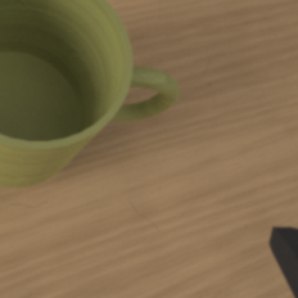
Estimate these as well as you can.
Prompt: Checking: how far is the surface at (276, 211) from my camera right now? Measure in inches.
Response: 12.0 in

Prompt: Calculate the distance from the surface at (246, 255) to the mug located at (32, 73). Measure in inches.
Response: 6.5 in

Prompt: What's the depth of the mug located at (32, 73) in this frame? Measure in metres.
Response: 0.261 m

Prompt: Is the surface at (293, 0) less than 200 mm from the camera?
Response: No

